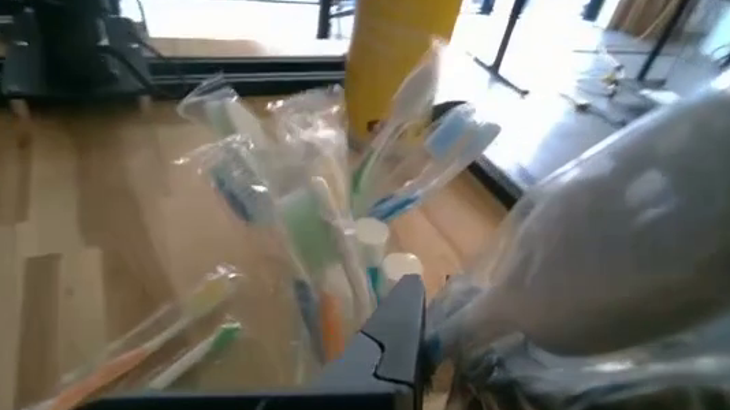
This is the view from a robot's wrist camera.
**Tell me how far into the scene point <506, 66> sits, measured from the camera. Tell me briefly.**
The scene depth at point <506, 66> is 130.5 in.

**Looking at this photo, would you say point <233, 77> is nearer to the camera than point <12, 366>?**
no

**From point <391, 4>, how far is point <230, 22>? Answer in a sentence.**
The real-world distance between point <391, 4> and point <230, 22> is approximately 112.0 in.

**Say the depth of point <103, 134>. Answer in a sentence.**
The estimated depth of point <103, 134> from the camera is 17.6 in.

